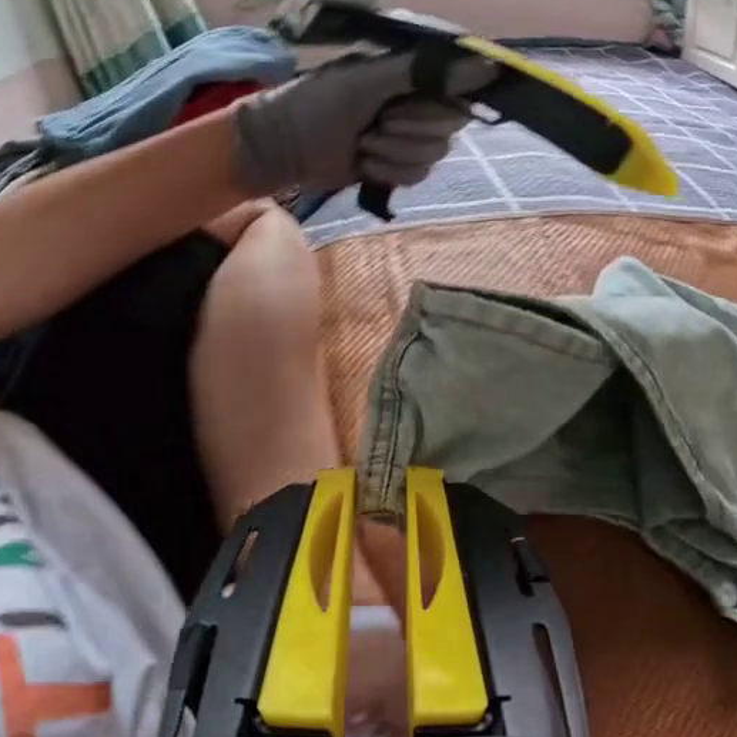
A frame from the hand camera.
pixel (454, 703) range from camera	4.9 cm.
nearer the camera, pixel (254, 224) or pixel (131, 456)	Pixel (131, 456).
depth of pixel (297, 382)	37.0 cm.
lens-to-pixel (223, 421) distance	35.6 cm.
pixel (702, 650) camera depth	21.2 cm.
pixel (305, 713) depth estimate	4.8 cm.
